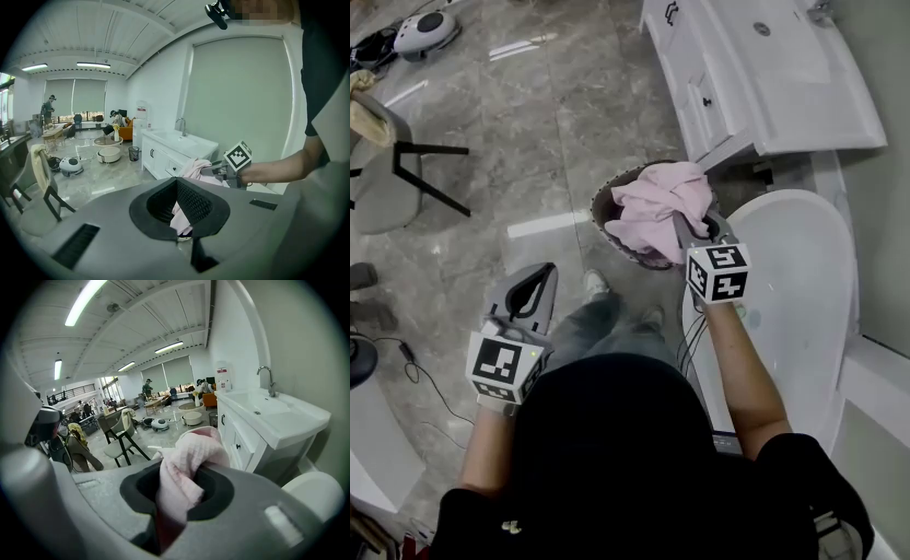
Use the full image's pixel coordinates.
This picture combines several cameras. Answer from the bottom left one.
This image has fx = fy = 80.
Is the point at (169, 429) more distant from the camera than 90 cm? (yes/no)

yes

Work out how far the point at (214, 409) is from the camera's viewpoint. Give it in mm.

Somewhere near 2724 mm.

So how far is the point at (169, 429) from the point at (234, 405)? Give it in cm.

Straight line: 175.4 cm.

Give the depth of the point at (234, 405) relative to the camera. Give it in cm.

The depth is 49.5 cm.

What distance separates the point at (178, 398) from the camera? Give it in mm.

It's about 5749 mm away.

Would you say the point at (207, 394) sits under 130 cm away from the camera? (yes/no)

no

